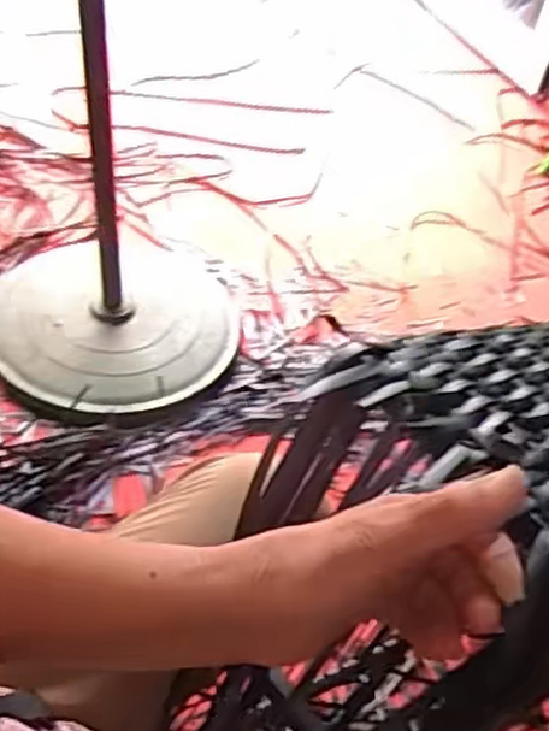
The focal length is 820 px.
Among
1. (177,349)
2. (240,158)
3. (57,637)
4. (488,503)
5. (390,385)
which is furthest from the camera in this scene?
(240,158)

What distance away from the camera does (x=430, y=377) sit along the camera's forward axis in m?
0.469

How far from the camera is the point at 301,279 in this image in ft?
5.526

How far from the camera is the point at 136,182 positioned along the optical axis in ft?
6.300

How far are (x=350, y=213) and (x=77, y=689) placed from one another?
146.5cm

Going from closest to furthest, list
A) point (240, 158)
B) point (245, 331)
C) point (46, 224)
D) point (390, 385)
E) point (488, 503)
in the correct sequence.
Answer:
point (488, 503) < point (390, 385) < point (245, 331) < point (46, 224) < point (240, 158)

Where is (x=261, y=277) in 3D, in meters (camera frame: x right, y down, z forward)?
(-0.026, -0.171, 1.634)

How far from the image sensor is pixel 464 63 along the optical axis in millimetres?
2580

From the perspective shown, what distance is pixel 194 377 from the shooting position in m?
1.387

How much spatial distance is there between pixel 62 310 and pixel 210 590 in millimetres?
1200

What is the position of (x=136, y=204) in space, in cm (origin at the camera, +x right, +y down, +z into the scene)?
(-31.1, -36.0, 186.6)

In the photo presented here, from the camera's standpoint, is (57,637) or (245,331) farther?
(245,331)

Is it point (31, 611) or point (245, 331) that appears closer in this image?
point (31, 611)

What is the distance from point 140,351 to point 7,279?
13.72 inches

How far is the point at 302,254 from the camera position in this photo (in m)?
1.773

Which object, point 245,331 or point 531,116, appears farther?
point 531,116

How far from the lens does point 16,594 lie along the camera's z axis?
34.3 cm

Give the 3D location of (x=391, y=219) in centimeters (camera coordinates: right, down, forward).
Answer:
(26.0, -32.2, 186.8)

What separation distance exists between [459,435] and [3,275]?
4.310 feet

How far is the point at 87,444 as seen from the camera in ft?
4.242

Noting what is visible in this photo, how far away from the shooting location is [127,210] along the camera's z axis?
1.826m

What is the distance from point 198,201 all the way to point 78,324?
0.572m

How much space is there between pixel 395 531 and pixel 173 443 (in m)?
1.013
